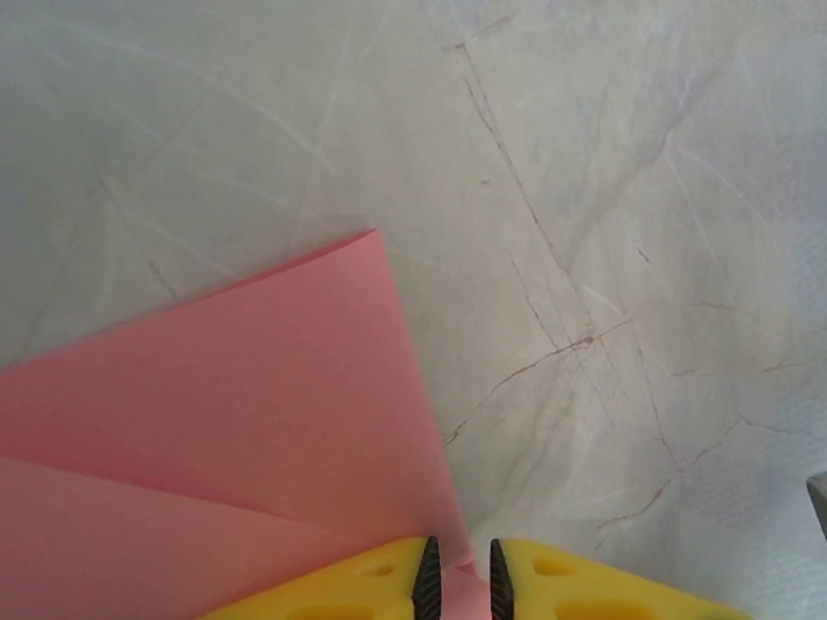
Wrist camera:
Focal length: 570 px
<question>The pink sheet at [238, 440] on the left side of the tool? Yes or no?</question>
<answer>Yes</answer>
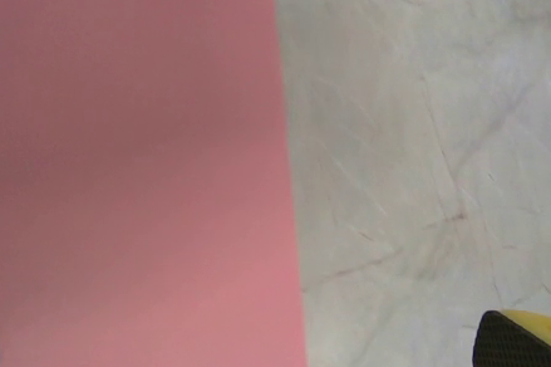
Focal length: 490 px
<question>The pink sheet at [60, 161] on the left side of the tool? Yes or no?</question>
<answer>Yes</answer>
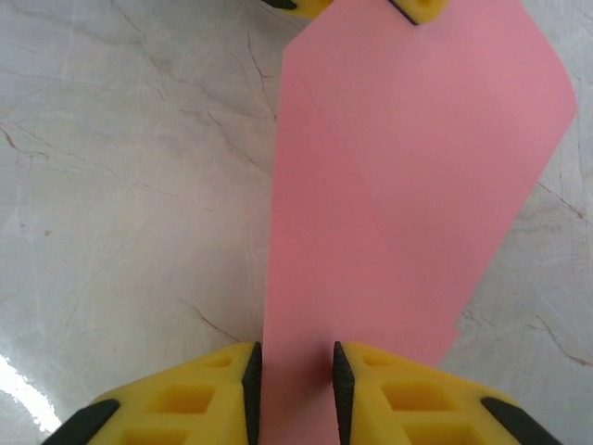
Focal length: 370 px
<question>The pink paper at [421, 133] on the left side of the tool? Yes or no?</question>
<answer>No</answer>
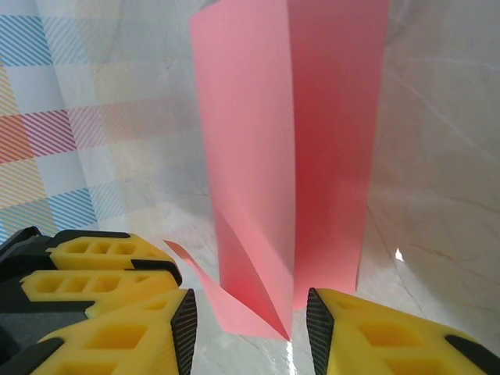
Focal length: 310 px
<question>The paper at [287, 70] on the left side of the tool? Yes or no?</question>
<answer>No</answer>
